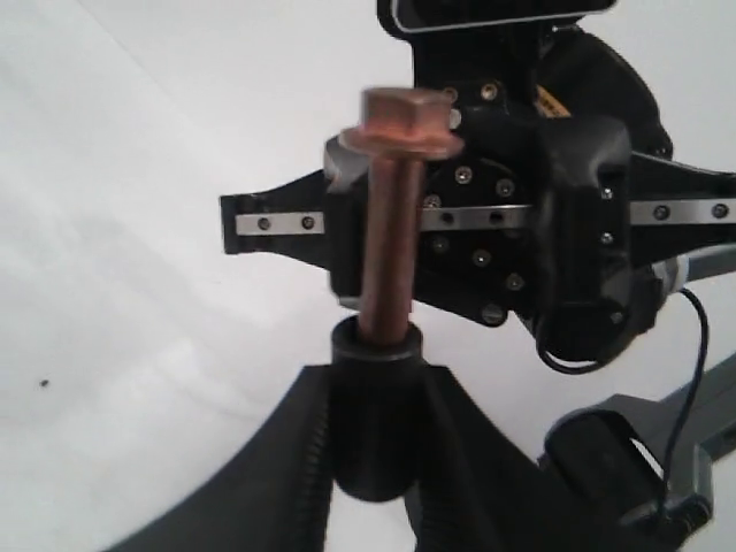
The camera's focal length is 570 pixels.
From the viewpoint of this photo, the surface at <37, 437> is 10.0 inches away.
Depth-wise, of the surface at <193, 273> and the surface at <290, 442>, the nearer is the surface at <290, 442>.
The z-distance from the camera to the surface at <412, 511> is 17.0 inches.
